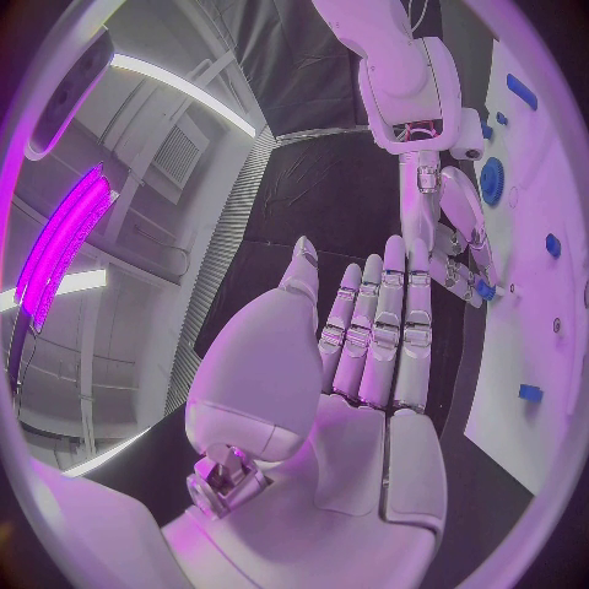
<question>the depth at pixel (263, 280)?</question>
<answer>0.966 meters</answer>
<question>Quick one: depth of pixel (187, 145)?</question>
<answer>1.498 meters</answer>
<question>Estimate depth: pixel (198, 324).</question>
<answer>1.234 meters</answer>
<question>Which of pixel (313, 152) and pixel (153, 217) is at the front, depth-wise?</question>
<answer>pixel (313, 152)</answer>
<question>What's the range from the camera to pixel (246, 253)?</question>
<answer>1.086 meters</answer>
